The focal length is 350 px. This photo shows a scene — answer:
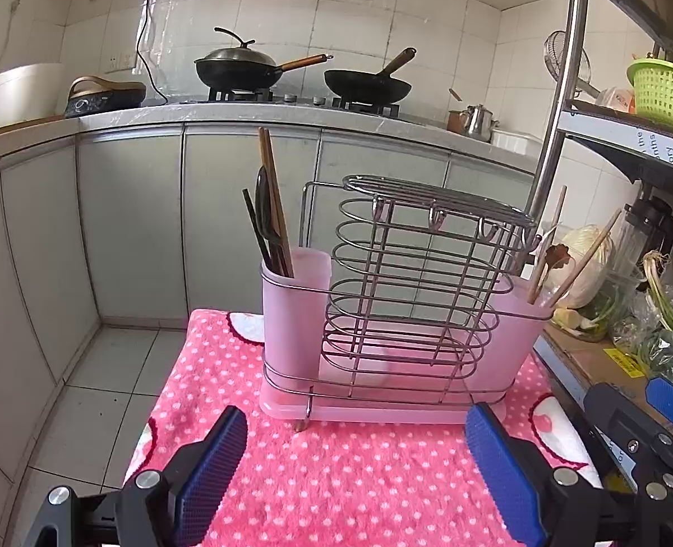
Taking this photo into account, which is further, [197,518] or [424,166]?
[424,166]

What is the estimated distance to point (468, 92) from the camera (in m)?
1.402

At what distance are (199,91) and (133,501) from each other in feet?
5.211

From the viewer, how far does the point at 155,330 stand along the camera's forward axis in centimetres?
115.1

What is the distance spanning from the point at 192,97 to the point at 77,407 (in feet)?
4.153

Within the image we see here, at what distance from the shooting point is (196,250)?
1.030 m

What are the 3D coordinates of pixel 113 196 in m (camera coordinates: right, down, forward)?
(-0.699, -0.262, 0.904)

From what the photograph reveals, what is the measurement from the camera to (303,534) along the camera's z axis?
0.220 meters

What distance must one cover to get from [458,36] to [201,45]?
114.0cm

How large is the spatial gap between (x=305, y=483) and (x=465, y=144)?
101.1cm

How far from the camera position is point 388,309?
122.7 centimetres

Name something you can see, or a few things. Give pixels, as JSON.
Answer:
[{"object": "pink utensil holder", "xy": [407, 331]}]

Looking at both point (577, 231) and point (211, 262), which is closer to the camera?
point (577, 231)

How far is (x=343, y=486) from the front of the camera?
269 millimetres

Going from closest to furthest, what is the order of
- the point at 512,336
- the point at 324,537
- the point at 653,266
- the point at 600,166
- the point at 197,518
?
the point at 197,518
the point at 324,537
the point at 512,336
the point at 653,266
the point at 600,166

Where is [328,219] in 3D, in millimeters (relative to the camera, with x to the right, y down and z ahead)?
(-24, -164, 1047)

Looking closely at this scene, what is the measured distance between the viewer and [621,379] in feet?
1.312

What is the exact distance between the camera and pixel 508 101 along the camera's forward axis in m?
1.234
